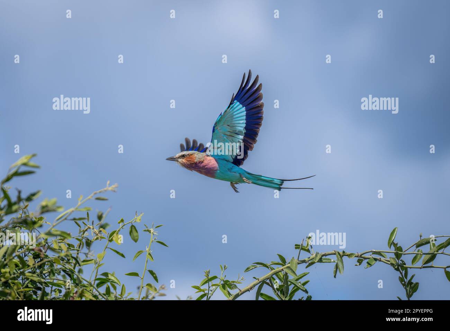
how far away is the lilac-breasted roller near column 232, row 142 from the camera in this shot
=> I'd say 149.2 cm.
